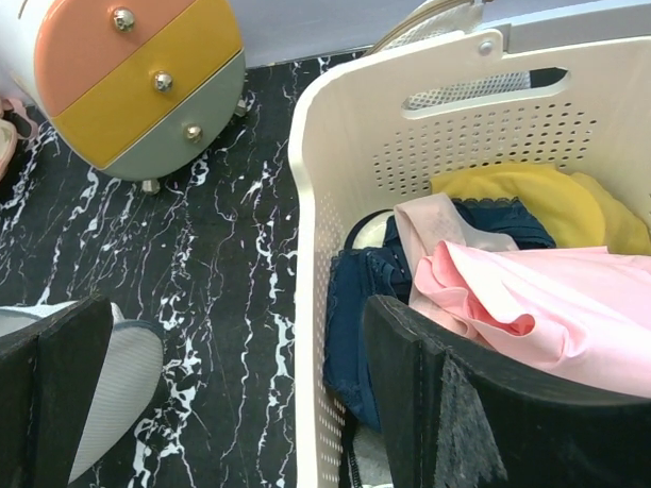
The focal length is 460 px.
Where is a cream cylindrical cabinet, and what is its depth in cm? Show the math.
Location: (130, 76)
Edges: (24, 91), (241, 91)
Span in pixels = 241 - 24 = 217 px
Physical span: about 23.9 cm
Distance = focal length * physical span / span in pixels = 460 * 23.9 / 217 = 50.7 cm
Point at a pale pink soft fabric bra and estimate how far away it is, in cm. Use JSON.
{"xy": [576, 314], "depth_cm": 25.0}
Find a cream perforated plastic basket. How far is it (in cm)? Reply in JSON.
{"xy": [310, 203], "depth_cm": 31.9}
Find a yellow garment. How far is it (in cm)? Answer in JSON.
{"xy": [533, 198], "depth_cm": 37.9}
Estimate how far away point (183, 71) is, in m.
0.497
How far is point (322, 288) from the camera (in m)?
0.324
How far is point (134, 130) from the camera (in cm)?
50.3
